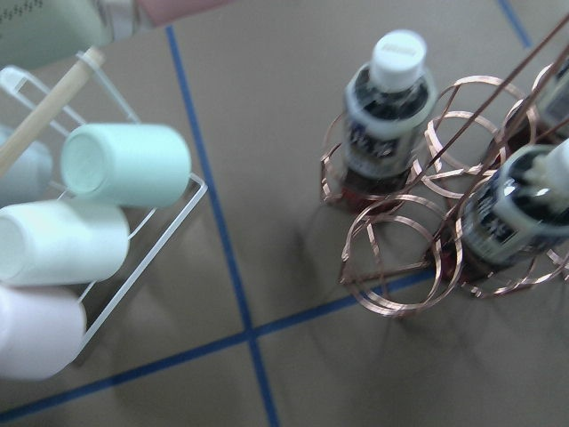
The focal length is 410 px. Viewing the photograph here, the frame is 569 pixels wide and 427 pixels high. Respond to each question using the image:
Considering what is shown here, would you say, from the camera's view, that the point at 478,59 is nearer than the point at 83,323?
No

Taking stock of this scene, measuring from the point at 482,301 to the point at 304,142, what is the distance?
0.249m

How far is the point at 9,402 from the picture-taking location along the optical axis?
41.7cm

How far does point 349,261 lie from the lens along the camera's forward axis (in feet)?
1.408

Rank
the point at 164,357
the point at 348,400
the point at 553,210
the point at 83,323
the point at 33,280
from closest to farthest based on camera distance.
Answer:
the point at 553,210
the point at 33,280
the point at 83,323
the point at 348,400
the point at 164,357

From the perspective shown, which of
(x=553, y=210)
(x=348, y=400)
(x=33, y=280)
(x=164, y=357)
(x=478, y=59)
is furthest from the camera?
(x=478, y=59)

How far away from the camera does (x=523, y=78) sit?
472 millimetres

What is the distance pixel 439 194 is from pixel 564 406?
8.94 inches

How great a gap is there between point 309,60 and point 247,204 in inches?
7.70

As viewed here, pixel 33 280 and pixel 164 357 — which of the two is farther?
pixel 164 357

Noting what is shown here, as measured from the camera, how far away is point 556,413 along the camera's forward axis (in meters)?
0.374

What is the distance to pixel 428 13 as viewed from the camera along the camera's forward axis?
1.663ft

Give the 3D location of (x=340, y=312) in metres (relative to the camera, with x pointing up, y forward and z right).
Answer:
(-0.097, 0.416, 0.056)

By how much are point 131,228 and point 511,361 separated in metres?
0.409

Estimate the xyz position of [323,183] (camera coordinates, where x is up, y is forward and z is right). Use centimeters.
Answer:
(3.5, 45.0, 4.2)

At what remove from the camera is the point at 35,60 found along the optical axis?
0.564 metres

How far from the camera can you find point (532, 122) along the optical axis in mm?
352

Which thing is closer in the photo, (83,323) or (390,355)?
(83,323)

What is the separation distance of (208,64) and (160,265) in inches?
9.98

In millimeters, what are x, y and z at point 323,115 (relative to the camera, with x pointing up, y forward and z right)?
(117, 480, 44)

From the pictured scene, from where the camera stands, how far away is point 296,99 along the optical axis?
1.604ft

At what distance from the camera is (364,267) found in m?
0.427

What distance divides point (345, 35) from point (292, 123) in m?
0.135
